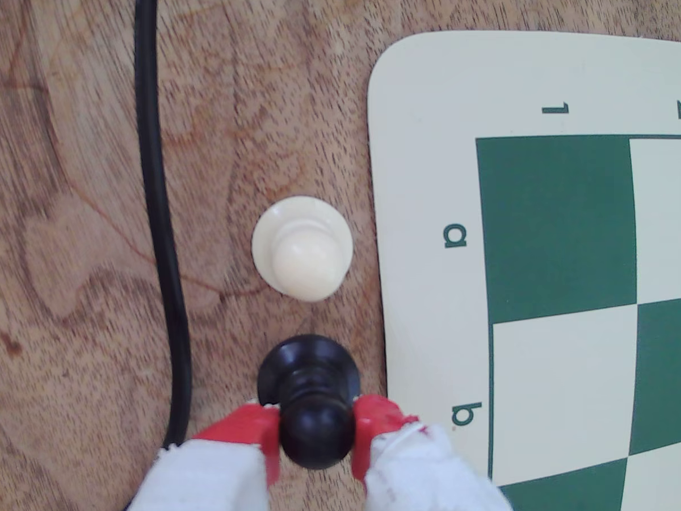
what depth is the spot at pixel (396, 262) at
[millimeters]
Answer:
133 millimeters
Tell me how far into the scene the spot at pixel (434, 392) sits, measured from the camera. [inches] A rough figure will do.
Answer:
5 inches
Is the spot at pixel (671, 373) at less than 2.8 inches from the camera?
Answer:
nope
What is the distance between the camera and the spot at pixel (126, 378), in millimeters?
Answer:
131 millimeters
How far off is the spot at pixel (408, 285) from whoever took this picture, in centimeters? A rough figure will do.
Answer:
13 centimeters
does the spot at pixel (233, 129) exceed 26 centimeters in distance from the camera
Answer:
nope
